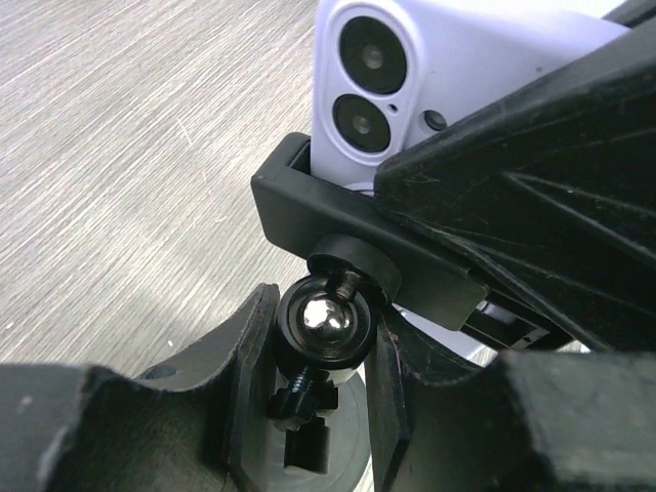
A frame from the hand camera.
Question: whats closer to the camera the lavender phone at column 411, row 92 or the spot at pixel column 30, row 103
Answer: the lavender phone at column 411, row 92

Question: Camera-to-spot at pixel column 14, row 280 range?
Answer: about 242 millimetres

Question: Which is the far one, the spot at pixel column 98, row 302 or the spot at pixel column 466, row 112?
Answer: the spot at pixel column 98, row 302

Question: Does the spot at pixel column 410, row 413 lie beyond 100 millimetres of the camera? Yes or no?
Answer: no

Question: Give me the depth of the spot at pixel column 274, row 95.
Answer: about 358 millimetres

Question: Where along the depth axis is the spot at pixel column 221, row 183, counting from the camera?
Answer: about 310 millimetres

